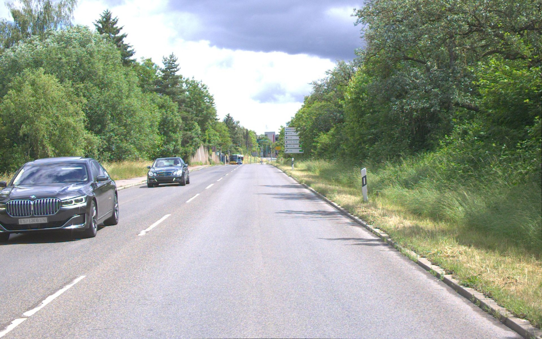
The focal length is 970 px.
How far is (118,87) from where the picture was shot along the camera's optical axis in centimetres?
7058

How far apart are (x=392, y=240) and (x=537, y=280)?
545cm

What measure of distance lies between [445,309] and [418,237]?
5921 millimetres

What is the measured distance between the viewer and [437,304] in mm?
9922

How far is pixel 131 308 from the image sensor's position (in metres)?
9.62

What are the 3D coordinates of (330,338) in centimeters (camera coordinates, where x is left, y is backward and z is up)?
(-51, -809, -143)

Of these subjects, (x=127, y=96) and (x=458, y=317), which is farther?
(x=127, y=96)

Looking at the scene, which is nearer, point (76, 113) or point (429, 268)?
point (429, 268)

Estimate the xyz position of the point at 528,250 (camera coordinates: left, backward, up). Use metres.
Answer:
(-3.92, -14.60, -1.26)

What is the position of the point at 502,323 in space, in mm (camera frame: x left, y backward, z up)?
(-2102, -8697, -1406)

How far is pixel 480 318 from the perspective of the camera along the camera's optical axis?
9.15m

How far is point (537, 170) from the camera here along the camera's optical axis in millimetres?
22143

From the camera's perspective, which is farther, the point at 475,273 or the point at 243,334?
the point at 475,273

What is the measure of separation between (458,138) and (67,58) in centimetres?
3778

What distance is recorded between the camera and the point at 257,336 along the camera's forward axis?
813cm

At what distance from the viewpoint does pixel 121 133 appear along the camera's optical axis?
2750 inches

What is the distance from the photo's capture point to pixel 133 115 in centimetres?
7111

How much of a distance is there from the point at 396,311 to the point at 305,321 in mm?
1129

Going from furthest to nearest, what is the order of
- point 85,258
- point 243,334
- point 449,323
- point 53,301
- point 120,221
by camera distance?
point 120,221, point 85,258, point 53,301, point 449,323, point 243,334

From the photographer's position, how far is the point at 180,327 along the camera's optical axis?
8.65 metres

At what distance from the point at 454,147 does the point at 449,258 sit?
2858 centimetres

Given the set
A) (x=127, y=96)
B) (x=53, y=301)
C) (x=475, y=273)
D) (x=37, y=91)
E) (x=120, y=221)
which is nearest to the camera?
(x=53, y=301)

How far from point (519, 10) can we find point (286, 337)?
49.1 feet
